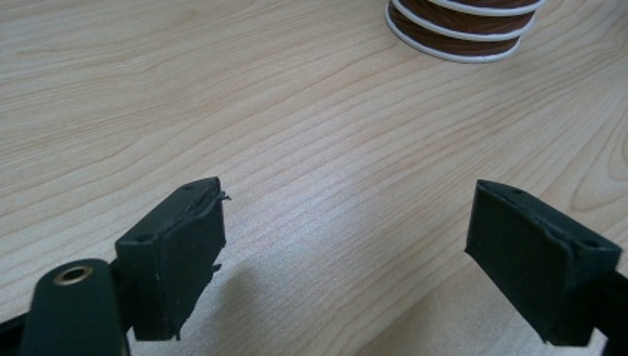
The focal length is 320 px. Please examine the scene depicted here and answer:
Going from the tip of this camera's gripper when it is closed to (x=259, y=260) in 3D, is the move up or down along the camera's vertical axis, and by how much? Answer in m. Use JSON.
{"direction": "down", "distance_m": 0.022}

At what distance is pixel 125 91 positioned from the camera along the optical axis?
162mm

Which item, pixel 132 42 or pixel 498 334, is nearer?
pixel 498 334

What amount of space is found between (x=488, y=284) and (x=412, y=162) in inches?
2.24

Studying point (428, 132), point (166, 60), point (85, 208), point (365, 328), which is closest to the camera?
point (365, 328)

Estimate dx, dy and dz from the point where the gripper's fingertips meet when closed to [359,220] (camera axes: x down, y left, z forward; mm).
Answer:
(9, -8, 12)

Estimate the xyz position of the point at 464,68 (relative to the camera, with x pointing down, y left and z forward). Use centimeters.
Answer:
(-6.4, -8.8, 18.7)

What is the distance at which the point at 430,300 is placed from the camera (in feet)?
0.357

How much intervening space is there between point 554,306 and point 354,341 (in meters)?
0.057

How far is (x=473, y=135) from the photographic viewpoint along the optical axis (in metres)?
0.155

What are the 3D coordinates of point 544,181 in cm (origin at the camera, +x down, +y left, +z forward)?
(0.1, -10.1, 14.1)

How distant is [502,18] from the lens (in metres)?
0.172

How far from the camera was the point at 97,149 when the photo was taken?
5.50 inches

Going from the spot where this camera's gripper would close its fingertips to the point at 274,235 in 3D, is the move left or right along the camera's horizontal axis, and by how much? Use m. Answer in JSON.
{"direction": "left", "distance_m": 0.024}

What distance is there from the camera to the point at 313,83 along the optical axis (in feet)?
0.565

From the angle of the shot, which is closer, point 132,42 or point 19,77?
point 19,77

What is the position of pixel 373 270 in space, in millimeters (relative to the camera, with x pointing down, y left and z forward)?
(33, -21, 114)

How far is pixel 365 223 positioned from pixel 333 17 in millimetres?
153

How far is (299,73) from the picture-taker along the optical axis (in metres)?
0.177

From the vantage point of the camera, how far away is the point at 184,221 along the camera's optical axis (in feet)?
0.231

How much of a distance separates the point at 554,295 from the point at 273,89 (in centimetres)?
14.3

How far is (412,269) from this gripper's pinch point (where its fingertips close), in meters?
0.036

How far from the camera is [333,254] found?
11.7 cm

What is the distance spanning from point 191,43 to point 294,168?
0.109 metres

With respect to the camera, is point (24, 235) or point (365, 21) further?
point (365, 21)

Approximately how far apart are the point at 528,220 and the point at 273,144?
0.103 m

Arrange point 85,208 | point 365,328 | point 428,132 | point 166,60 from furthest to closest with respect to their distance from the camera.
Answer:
point 166,60, point 428,132, point 85,208, point 365,328
